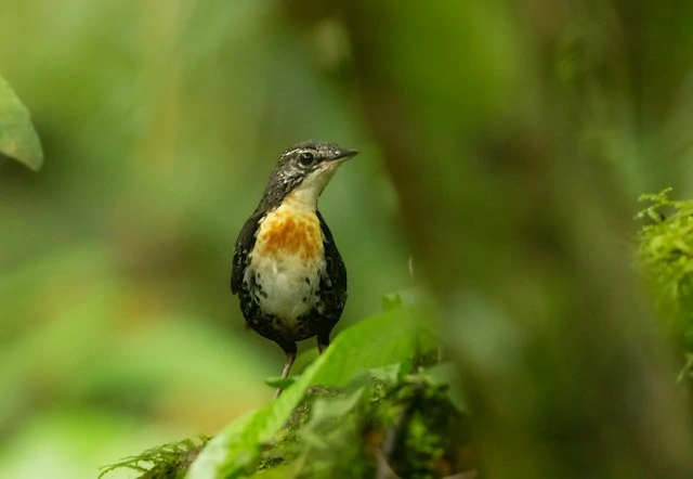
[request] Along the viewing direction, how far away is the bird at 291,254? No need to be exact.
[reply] 79 centimetres.
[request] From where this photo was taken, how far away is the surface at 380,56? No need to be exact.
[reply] 44 centimetres.
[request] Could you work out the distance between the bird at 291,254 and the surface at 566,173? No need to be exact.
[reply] 36 centimetres.
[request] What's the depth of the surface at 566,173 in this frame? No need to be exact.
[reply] 45 centimetres.
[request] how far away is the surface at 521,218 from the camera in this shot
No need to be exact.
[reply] 45 centimetres.
